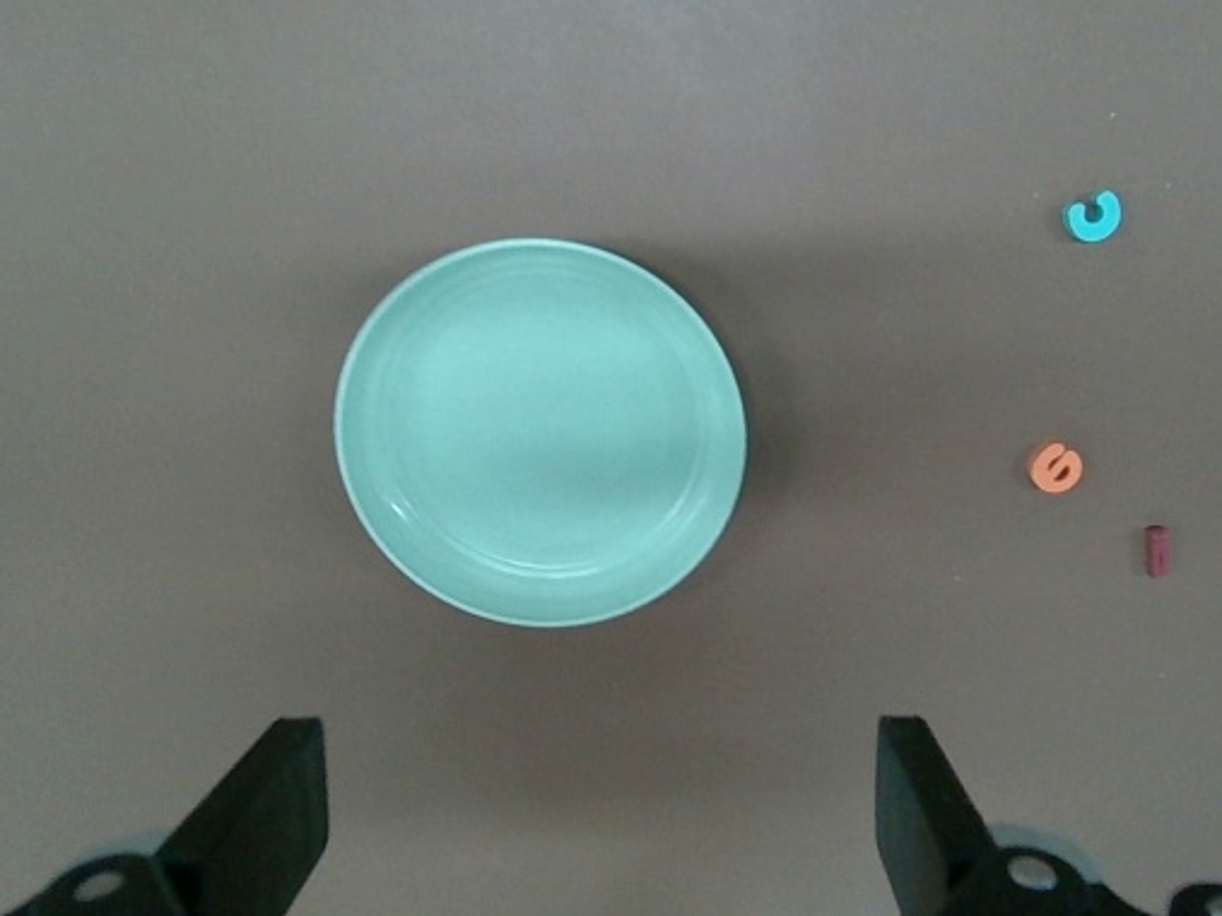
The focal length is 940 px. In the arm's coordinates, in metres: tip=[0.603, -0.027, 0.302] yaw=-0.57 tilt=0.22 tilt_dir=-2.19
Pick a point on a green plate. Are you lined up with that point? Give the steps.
Green plate: at (541, 423)
Where the gripper would land: (647, 323)
Gap right in the image ≈ -0.054 m
Gap up in the image ≈ -0.051 m
Image right, in the arm's axes = (cos(yaw), sin(yaw)) = (cos(-0.57), sin(-0.57)) = (0.842, -0.540)
Image up, in the arm's axes = (-sin(yaw), cos(yaw)) = (0.540, 0.842)
Move = gap right * image right + gap up * image up = -0.054 * (0.842, -0.540) + (-0.051) * (0.540, 0.842) = (-0.073, -0.014) m
Target = tip + move = (0.603, -0.027) + (-0.073, -0.014) = (0.530, -0.041) m
Distance to move = sqrt((-0.073)^2 + (-0.014)^2) = 0.074 m
Lined up (within 0.02 m)? 0.074 >= 0.02, so no
